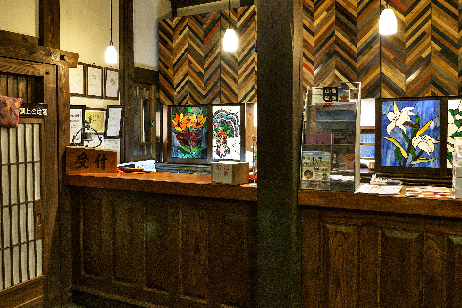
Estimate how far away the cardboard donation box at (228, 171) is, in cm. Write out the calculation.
Opposite edges: (211, 172), (249, 172)
Actual size ≈ 26.2 cm
Apparent size = 249 - 211 = 38 px
Focal length ≈ 380 px
Distance = focal length · actual size / apparent size = 380 · 26.2 / 38 = 262.0 cm
